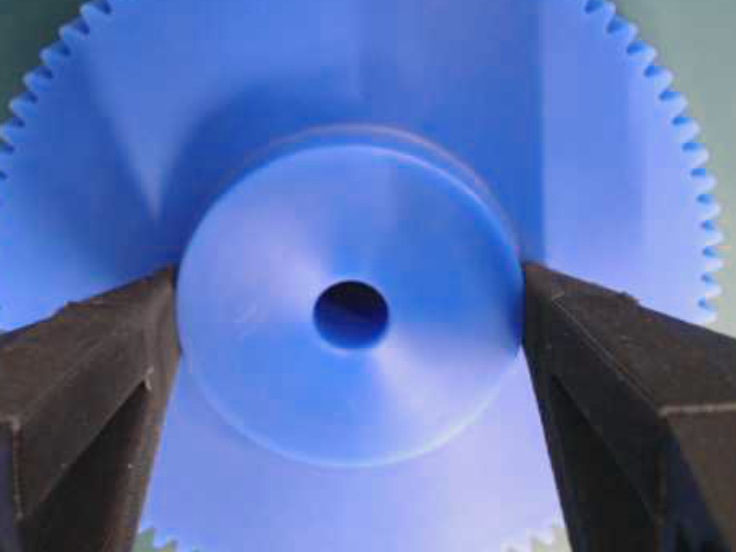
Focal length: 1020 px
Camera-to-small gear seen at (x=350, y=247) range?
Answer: Close to 15.2 centimeters.
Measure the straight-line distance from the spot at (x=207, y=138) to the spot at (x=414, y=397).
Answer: Around 5.2 centimeters, point to point.
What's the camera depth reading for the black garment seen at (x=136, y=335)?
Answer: I don't see the black garment anywhere in the frame.
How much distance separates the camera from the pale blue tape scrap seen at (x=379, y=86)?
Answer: I can't find the pale blue tape scrap in this picture.
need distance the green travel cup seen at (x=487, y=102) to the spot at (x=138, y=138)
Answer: I don't see the green travel cup anywhere in the frame.
